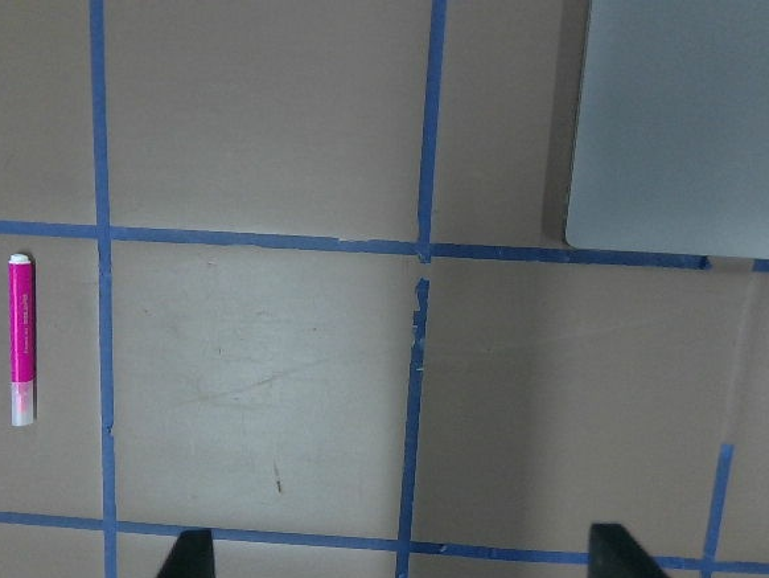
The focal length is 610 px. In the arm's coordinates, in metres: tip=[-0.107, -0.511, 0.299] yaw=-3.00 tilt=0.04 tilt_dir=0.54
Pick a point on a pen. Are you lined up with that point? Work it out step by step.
Pen: pixel (21, 340)
Where the gripper would land: (385, 342)
Offset right in the image ≈ -0.280 m
Offset up in the image ≈ 0.006 m
Image right, in the arm's axes = (cos(yaw), sin(yaw)) = (cos(-3.00), sin(-3.00)) = (-0.990, -0.141)
Image up, in the arm's axes = (-sin(yaw), cos(yaw)) = (0.141, -0.990)
Move = offset right × image right + offset up × image up = -0.280 × (-0.990, -0.141) + 0.006 × (0.141, -0.990) = (0.278, 0.034) m
Target = tip + move = (-0.107, -0.511) + (0.278, 0.034) = (0.171, -0.477) m
Length of the move = √(0.278² + 0.034²) = 0.280 m
Lined up (within 0.02 m)? 0.280 ≥ 0.02, so no
